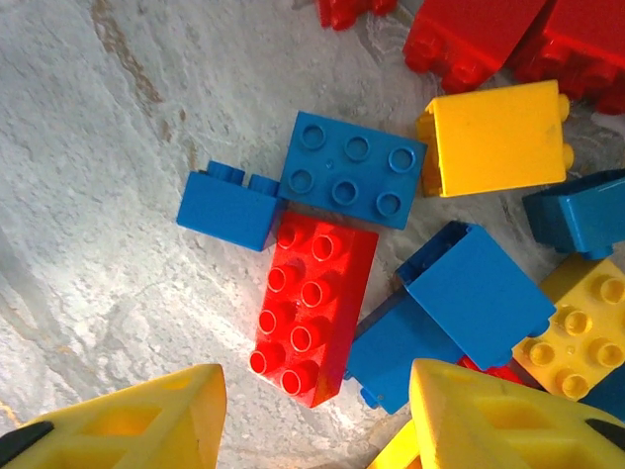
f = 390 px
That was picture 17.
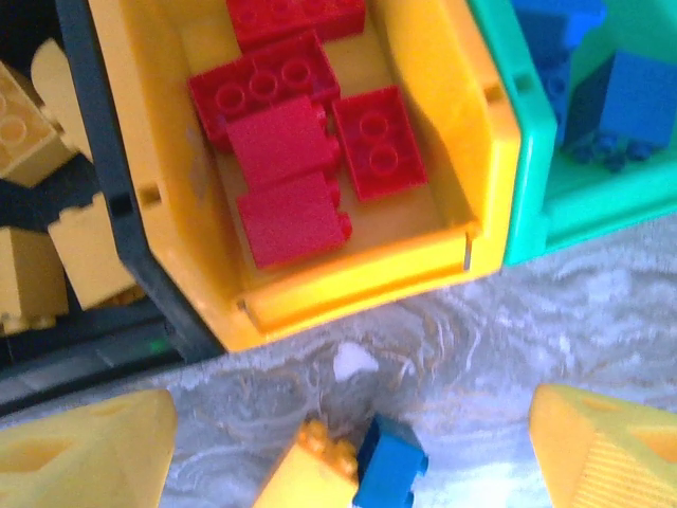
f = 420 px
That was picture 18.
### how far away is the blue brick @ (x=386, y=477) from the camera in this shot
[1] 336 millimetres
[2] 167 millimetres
2

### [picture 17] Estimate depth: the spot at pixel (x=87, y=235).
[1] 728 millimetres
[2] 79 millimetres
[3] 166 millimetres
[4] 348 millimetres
3

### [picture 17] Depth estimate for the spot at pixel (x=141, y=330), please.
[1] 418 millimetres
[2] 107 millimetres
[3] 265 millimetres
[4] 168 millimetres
4

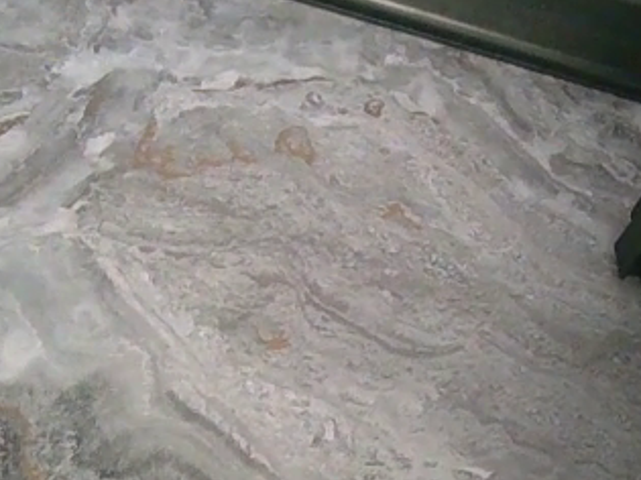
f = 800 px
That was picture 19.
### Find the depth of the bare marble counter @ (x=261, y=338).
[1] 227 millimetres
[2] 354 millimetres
1

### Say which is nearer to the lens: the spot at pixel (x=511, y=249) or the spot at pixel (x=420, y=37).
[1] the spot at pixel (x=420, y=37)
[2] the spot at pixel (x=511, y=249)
2

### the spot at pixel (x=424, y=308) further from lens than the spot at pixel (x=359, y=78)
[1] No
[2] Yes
1

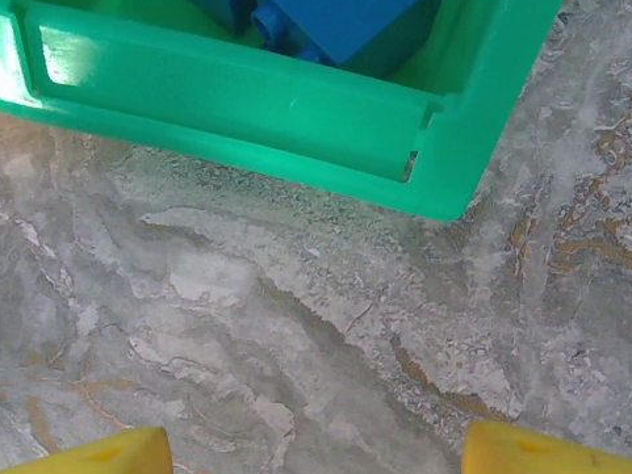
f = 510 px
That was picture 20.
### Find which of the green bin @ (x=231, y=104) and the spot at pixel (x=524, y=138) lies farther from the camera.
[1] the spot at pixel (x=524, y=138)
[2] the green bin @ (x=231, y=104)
1

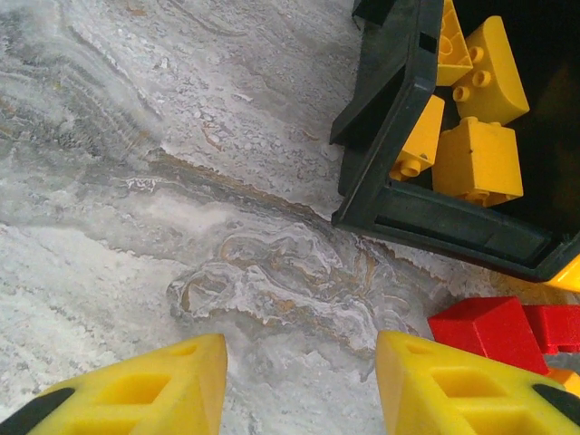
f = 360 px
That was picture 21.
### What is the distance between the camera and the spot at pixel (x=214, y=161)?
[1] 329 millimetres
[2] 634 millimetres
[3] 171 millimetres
3

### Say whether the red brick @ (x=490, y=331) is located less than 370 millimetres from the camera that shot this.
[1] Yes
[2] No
1

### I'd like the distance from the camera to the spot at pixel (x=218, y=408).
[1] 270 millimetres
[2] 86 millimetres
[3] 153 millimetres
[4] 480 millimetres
2

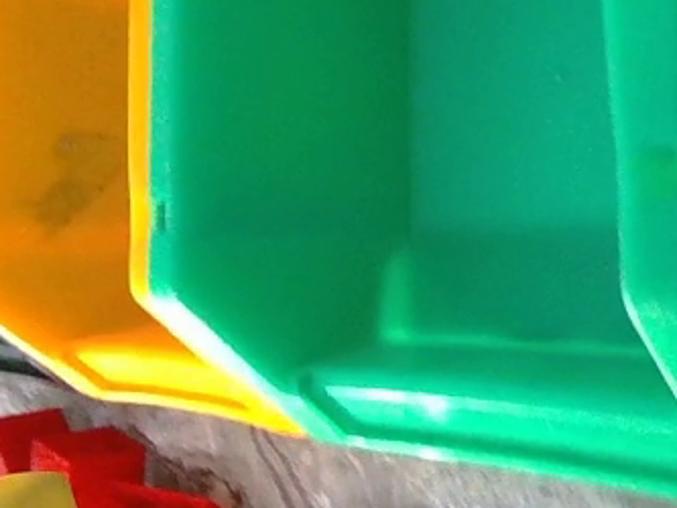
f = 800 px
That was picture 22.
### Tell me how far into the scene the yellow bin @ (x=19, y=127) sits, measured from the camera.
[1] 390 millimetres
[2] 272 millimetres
2

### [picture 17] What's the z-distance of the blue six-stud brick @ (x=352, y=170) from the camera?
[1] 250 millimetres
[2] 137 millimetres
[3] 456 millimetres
2

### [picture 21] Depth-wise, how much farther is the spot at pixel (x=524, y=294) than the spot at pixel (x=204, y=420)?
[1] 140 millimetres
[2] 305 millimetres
1

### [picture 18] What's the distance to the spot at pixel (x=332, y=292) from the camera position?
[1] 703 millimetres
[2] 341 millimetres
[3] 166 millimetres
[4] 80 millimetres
3

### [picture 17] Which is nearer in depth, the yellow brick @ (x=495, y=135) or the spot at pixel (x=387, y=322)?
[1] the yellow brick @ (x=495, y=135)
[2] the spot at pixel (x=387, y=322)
1

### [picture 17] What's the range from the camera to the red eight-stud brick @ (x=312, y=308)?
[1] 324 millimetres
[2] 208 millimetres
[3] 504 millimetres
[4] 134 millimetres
4

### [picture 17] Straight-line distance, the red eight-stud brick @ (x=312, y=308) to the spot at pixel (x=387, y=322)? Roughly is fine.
31 millimetres.

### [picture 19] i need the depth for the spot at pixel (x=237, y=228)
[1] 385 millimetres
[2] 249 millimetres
2

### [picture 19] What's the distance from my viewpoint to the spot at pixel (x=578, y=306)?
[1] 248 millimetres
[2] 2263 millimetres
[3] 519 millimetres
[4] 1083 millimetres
1

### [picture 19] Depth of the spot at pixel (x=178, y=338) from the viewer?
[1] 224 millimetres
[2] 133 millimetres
1

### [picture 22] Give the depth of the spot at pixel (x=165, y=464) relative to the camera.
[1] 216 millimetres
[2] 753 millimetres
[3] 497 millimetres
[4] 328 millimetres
4

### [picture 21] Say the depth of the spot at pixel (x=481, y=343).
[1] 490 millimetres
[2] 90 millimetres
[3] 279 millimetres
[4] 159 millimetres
4

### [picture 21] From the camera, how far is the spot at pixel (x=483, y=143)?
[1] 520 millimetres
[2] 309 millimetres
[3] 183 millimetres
3

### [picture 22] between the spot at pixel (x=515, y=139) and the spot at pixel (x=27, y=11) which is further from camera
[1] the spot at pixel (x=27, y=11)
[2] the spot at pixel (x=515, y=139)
1

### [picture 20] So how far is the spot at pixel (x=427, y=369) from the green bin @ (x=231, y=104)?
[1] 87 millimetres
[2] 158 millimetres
1

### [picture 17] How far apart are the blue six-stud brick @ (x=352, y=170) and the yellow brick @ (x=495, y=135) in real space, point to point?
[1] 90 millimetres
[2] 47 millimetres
2

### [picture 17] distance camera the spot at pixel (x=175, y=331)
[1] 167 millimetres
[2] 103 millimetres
1

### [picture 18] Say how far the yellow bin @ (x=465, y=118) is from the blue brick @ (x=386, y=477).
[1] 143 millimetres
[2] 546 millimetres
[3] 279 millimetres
1

